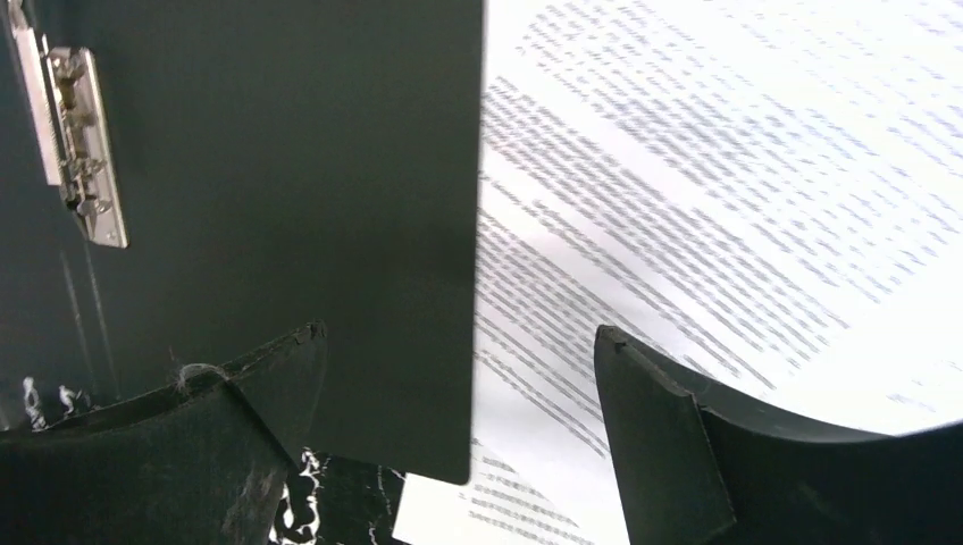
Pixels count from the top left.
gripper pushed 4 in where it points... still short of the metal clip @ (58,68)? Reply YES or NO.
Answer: YES
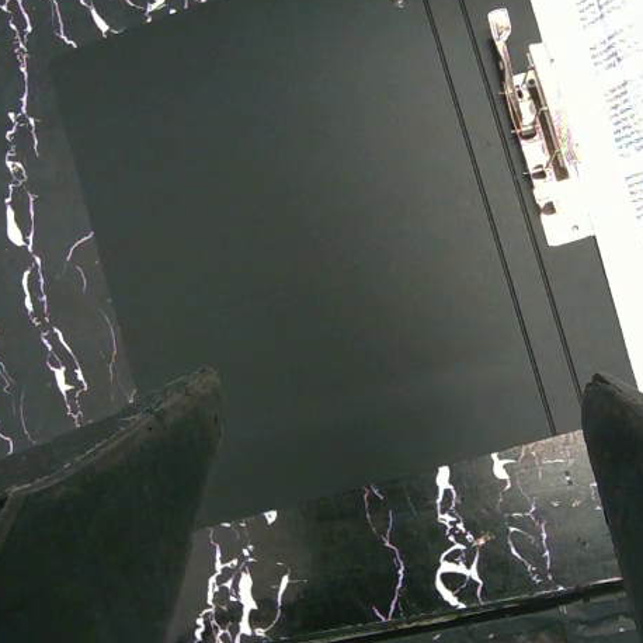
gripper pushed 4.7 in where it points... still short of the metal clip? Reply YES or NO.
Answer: YES
